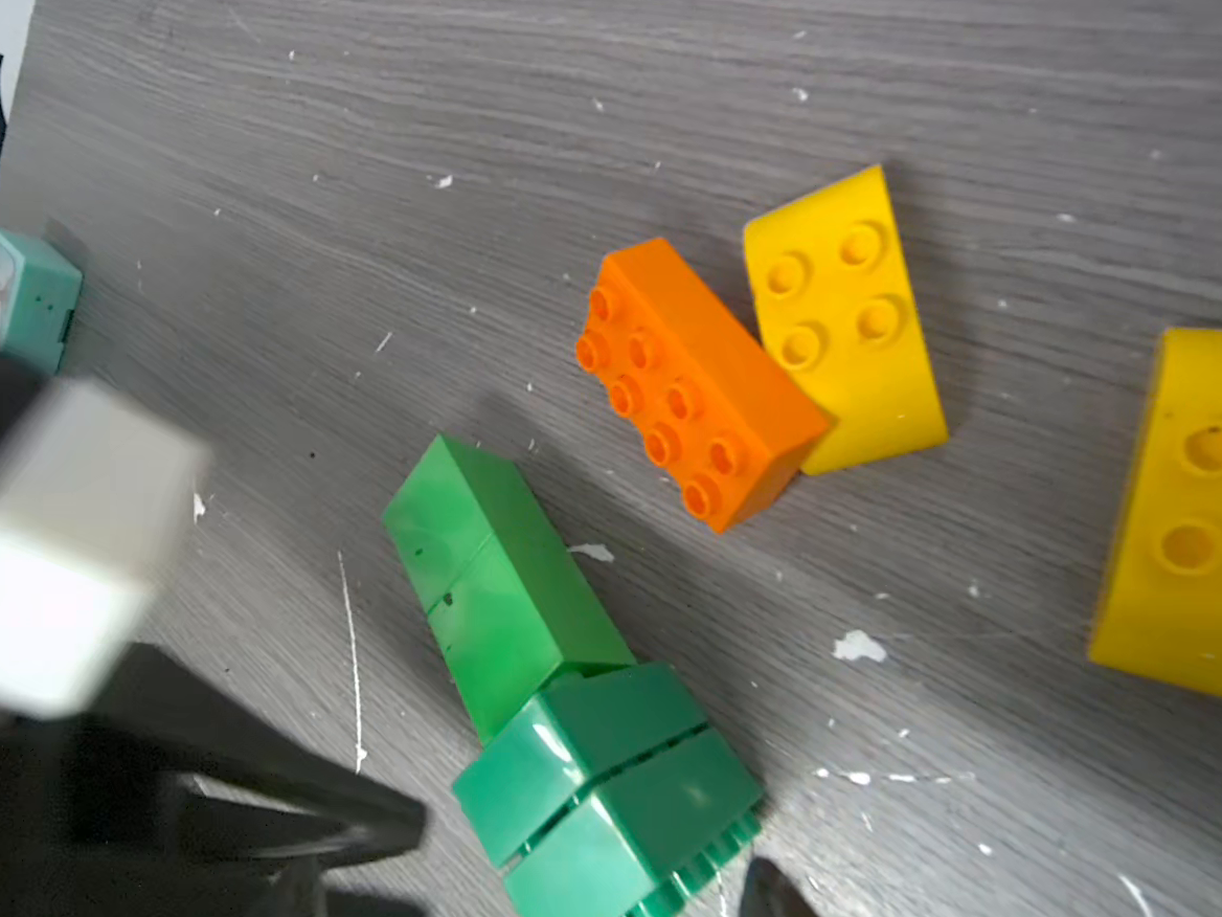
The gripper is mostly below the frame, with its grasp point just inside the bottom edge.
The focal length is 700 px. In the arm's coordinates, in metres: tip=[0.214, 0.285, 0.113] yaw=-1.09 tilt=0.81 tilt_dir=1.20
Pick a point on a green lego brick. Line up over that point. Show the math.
Green lego brick: pixel (589, 727)
Where the gripper would land: (775, 748)
Offset right in the picture: about -0.020 m
Offset up in the picture: about 0.011 m
Picture right, in the arm's axes = (cos(yaw), sin(yaw)) = (cos(-1.09), sin(-1.09)) = (0.462, -0.887)
Picture up, in the arm's axes = (-sin(yaw), cos(yaw)) = (0.887, 0.462)
Move = offset right * picture right + offset up * picture up = -0.020 * (0.462, -0.887) + 0.011 * (0.887, 0.462) = (0.001, 0.023) m
New position = tip + move = (0.214, 0.285) + (0.001, 0.023) = (0.215, 0.308) m
Length of the move = sqrt(0.001^2 + 0.023^2) = 0.023 m
Lined up before the move (within 0.02 m)? 0.023 >= 0.02, so no
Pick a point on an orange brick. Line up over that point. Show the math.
Orange brick: pixel (721, 412)
Where the gripper would land: (775, 748)
Offset right in the picture: about 0.001 m
Offset up in the picture: about 0.073 m
Picture right, in the arm's axes = (cos(yaw), sin(yaw)) = (cos(-1.09), sin(-1.09)) = (0.462, -0.887)
Picture up, in the arm's axes = (-sin(yaw), cos(yaw)) = (0.887, 0.462)
Move = offset right * picture right + offset up * picture up = 0.001 * (0.462, -0.887) + 0.073 * (0.887, 0.462) = (0.065, 0.033) m
New position = tip + move = (0.214, 0.285) + (0.065, 0.033) = (0.279, 0.318) m
Length of the move = sqrt(0.065^2 + 0.033^2) = 0.073 m
Lined up before the move (within 0.02 m)? 0.073 >= 0.02, so no
